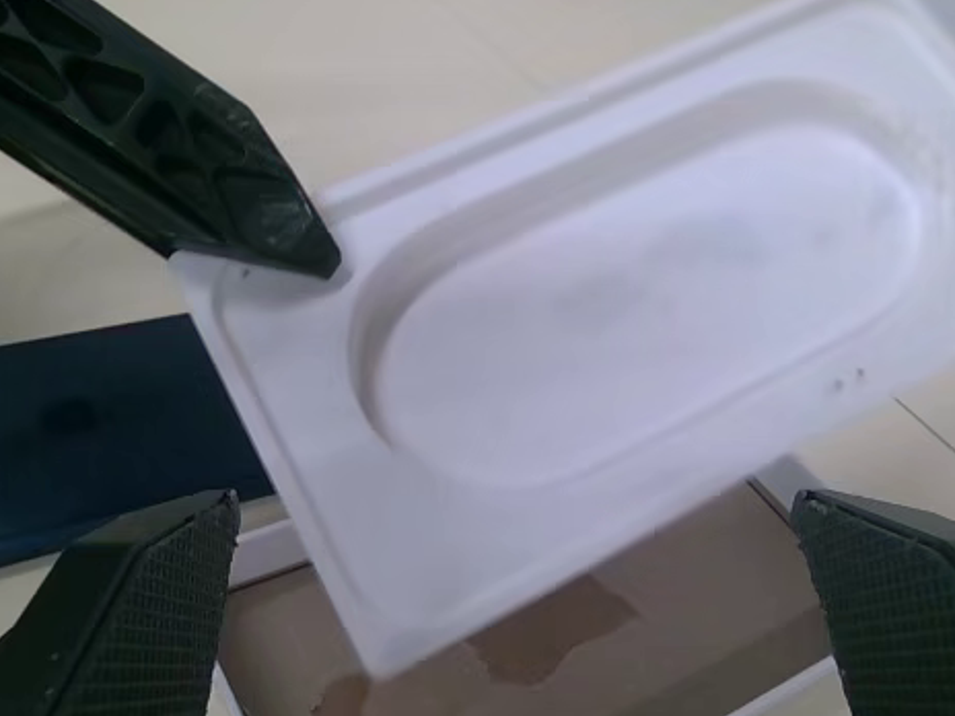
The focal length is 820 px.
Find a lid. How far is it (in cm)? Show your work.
Position in the image: (595, 307)
Opposite edges: (565, 97), (750, 469)
Apparent size = sqrt((750 - 565)**2 + (469 - 97)**2) = 415 px
True size ~ 7.7 cm
Depth = focal length * true size / apparent size = 820 * 7.7 / 415 = 15.2 cm
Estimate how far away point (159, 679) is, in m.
0.073
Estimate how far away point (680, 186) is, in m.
0.156
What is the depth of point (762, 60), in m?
0.156
